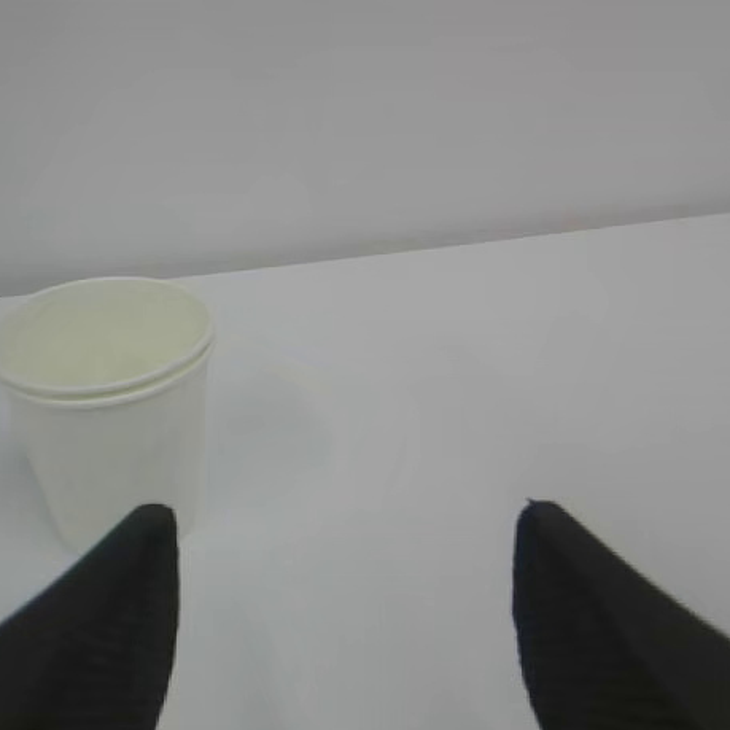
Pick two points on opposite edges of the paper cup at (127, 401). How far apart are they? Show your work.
Real span ≈ 6.4 cm
Edge pixels: (19, 435), (206, 377)
Apparent span = sqrt((206 - 19)^2 + (435 - 377)^2) = 196 px
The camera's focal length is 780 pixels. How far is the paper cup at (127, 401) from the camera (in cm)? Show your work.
Distance from the camera = focal length * real span / apparent span = 780 * 6.4 / 196 = 25.5 cm
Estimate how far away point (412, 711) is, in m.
0.24
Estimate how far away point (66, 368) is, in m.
0.27
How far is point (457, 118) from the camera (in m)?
0.49
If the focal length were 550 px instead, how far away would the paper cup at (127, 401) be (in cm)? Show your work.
Distance from the camera = focal length * real span / apparent span = 550 * 6.4 / 196 = 18.0 cm
